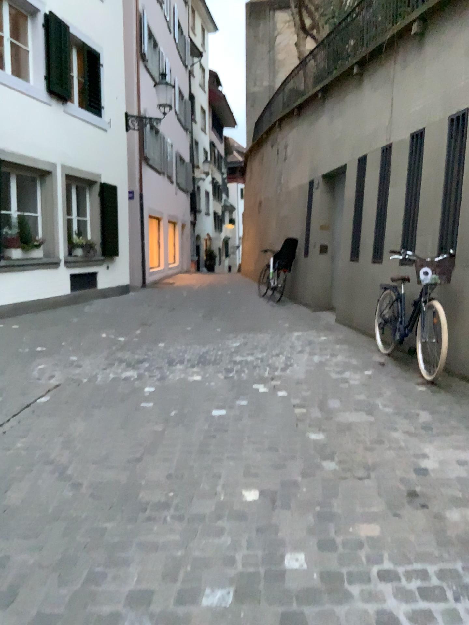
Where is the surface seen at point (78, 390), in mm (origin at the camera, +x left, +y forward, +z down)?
(1417, 4781, 776)

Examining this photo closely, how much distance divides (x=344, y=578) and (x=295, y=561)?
21cm

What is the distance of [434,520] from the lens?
2432 mm

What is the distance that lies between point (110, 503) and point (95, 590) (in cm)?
71

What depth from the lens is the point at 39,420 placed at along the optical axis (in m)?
4.05

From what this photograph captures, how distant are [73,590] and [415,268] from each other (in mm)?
3978

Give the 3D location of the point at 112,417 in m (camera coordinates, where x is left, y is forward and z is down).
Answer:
(0.94, 4.05, 0.86)

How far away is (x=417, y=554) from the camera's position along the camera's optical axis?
2.17 meters

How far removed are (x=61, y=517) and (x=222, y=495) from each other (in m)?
0.80

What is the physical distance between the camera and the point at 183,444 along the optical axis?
3.46m

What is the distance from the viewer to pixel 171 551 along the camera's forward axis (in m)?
2.23

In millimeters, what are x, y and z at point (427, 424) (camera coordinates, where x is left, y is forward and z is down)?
(-1370, 3701, 842)

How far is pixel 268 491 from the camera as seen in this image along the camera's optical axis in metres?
2.77

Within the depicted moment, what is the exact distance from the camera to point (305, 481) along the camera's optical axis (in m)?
2.87

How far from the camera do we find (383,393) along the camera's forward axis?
4.51m

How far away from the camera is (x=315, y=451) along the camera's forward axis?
328 cm
